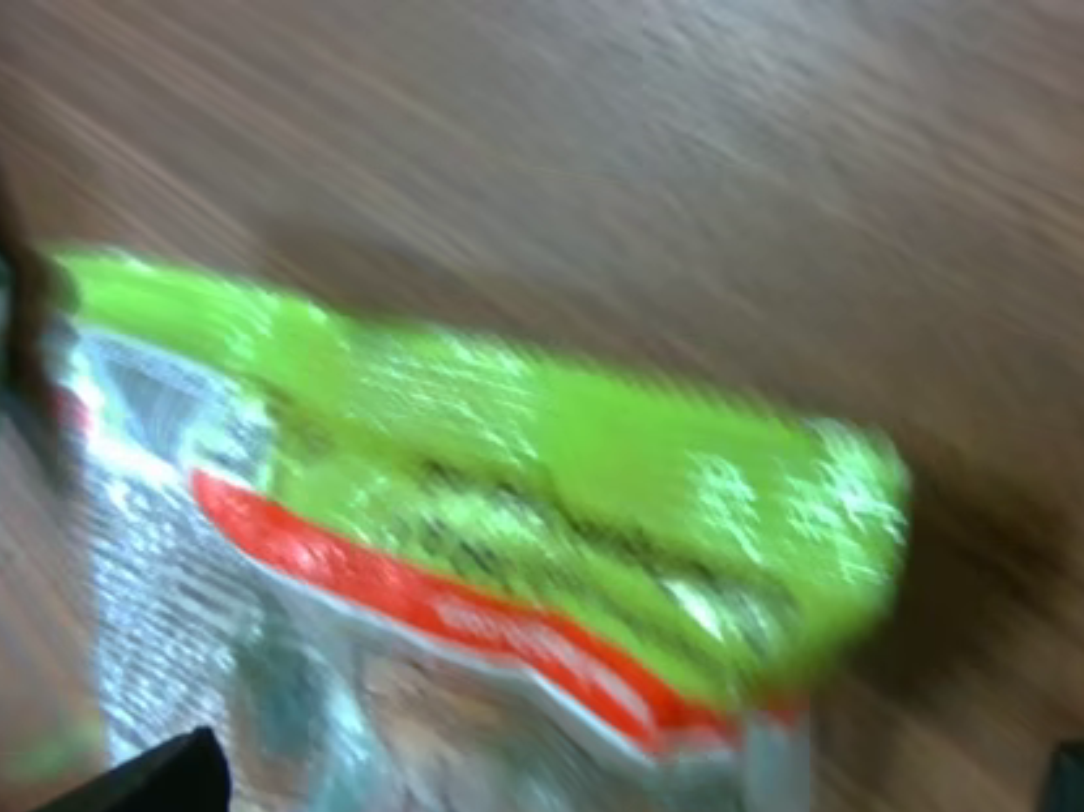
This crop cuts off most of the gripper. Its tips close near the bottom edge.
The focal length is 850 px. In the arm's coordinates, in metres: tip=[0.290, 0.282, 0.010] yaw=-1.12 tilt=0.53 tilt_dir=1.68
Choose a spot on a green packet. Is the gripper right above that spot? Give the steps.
Green packet: at (669, 513)
Going straight down, the gripper lands at: (727, 675)
Error right in the image ~ 0.003 m
Error up in the image ~ 0.031 m
Image right, in the arm's axes = (cos(yaw), sin(yaw)) = (cos(-1.12), sin(-1.12)) = (0.436, -0.900)
Image up, in the arm's axes = (-sin(yaw), cos(yaw)) = (0.900, 0.436)
Move = error right * image right + error up * image up = 0.003 * (0.436, -0.900) + 0.031 * (0.900, 0.436) = (0.029, 0.011) m
Target = tip + move = (0.290, 0.282) + (0.029, 0.011) = (0.319, 0.293) m
Length of the move = sqrt(0.029**2 + 0.011**2) = 0.031 m
Lined up (within 0.02 m)? 0.031 >= 0.02, so no
